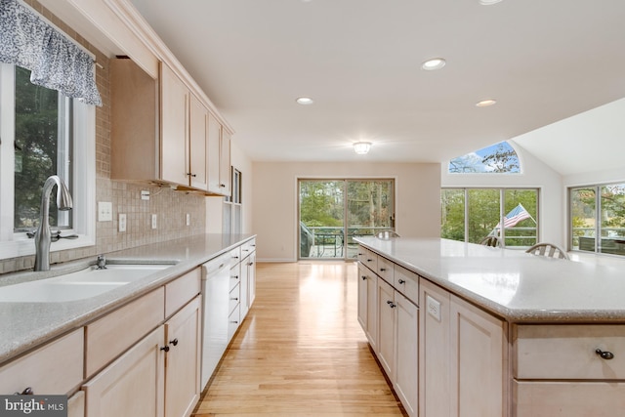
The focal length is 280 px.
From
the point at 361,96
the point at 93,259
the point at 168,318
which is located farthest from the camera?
the point at 361,96

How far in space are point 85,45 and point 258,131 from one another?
8.41 ft

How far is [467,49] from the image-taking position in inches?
79.1

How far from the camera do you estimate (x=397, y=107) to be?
316 cm

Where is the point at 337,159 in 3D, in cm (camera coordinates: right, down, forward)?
(55, -107, 615)

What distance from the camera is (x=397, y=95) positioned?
111 inches

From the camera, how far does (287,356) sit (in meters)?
2.23

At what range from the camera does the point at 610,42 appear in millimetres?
1942

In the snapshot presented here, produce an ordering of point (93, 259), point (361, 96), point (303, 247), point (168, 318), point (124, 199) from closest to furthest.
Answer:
point (168, 318), point (93, 259), point (124, 199), point (361, 96), point (303, 247)

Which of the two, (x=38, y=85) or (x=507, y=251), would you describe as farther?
(x=507, y=251)

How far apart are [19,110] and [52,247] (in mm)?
644

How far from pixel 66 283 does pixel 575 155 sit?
30.6ft

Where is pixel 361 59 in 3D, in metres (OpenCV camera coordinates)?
(0.38, -1.14, 2.14)

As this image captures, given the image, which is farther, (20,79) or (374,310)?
(374,310)

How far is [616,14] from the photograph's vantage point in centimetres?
167

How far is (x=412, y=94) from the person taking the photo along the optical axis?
2.79m

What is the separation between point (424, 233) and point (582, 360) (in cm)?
607

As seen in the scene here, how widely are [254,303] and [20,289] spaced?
2.62 metres

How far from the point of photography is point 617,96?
2.85 m

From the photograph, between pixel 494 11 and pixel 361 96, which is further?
pixel 361 96

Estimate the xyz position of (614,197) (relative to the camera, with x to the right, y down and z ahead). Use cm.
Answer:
(718, -26, 668)

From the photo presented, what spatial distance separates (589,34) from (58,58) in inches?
123

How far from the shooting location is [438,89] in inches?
105
